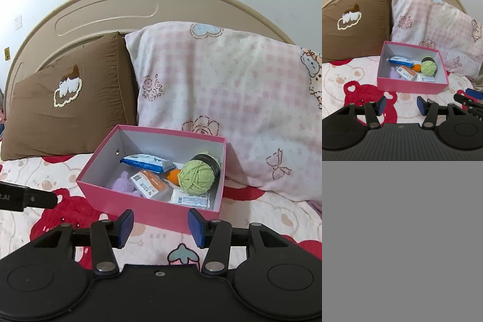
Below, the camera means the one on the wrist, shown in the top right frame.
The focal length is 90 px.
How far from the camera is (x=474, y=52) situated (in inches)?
16.50

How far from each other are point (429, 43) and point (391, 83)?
0.960 feet

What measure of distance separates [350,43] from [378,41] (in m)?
0.15

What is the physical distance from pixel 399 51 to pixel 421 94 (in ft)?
0.79

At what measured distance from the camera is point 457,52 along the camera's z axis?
1.474ft

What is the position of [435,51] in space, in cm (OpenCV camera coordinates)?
(17.7, -15.0, 45.0)

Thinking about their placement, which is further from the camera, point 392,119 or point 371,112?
point 392,119

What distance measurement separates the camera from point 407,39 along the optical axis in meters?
0.43

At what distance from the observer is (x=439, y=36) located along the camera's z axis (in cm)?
41.2

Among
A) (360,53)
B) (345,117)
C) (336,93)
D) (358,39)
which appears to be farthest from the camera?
(360,53)

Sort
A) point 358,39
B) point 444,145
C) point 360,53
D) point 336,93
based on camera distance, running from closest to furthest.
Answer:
point 444,145, point 336,93, point 358,39, point 360,53

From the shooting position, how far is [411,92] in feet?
1.33

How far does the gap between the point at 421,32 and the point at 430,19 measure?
0.263 ft

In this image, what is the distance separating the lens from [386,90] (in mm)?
393

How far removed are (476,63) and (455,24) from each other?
11.90 inches

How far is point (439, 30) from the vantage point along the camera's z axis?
38.9 centimetres

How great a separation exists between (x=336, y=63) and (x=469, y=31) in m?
0.76

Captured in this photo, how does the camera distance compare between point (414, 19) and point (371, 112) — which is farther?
point (414, 19)

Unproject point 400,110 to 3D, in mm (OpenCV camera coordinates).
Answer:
(-8, 123, 366)

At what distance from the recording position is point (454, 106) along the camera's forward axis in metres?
0.09

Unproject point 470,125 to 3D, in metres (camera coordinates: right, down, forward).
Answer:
(0.052, 0.035, 0.050)

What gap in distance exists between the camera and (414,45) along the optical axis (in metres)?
0.42

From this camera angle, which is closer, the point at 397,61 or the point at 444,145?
the point at 444,145
